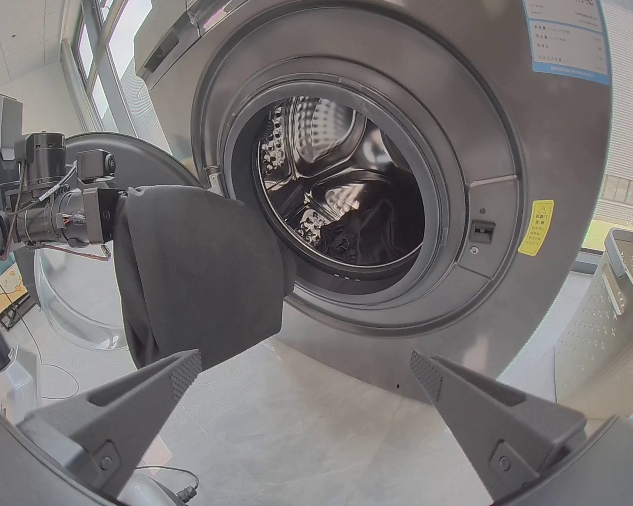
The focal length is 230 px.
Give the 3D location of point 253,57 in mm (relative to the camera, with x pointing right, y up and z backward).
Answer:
(-62, 201, -177)

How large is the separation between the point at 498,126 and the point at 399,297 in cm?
22.4

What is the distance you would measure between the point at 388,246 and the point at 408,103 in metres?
0.261

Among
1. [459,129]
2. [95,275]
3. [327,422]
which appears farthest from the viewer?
[95,275]

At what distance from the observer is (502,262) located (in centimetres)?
18.2

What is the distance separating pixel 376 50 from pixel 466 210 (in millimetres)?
152

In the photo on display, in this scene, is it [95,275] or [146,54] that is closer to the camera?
[146,54]

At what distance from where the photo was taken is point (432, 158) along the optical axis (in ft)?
0.550

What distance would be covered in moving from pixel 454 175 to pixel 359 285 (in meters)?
0.229

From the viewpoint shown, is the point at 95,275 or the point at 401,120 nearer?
the point at 401,120

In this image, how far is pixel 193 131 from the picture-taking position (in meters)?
0.291

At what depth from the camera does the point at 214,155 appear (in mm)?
309

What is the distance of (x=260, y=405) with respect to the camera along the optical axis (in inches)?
20.19

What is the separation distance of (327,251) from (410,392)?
36.0cm

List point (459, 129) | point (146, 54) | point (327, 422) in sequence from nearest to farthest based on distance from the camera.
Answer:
point (459, 129) → point (146, 54) → point (327, 422)

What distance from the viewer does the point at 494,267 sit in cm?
19.0

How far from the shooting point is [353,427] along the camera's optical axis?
43.8cm

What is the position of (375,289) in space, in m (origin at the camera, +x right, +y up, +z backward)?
(0.086, -0.053, -0.322)

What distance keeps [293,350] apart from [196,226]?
21.07 inches

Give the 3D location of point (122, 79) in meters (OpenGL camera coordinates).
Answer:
(-1.813, 1.627, -1.303)

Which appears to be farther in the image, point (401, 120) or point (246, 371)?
point (246, 371)

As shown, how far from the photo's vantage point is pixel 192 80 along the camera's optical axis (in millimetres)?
224

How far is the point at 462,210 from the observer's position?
0.182 metres
